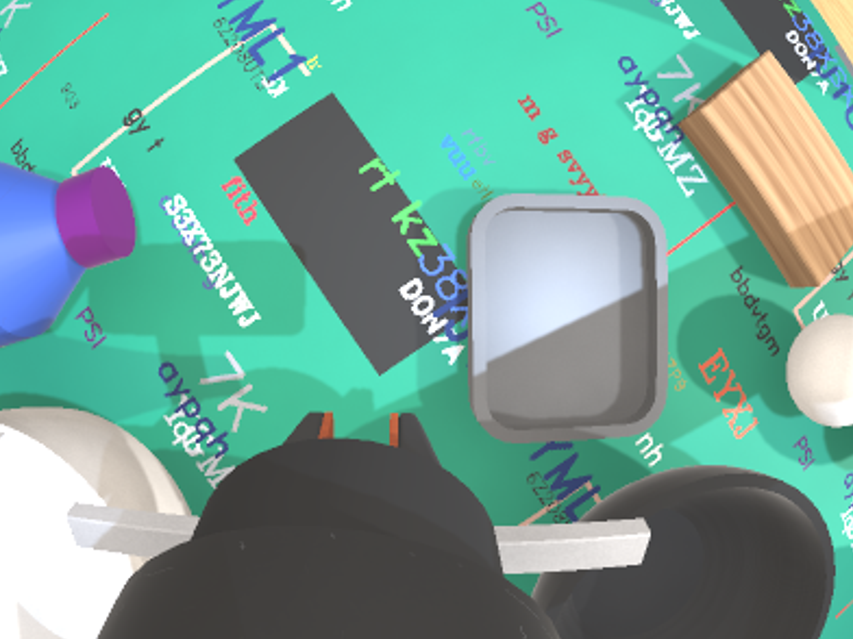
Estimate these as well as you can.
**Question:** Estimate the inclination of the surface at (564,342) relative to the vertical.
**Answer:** 90°.

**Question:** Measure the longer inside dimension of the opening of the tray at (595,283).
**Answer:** 7cm.

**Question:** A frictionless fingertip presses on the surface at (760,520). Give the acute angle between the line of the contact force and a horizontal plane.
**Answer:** 25°.

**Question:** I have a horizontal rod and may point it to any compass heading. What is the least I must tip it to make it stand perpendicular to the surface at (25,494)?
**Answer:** 90°.

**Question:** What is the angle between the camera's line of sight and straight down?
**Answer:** 3°.

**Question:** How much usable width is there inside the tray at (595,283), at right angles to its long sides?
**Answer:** 6cm.

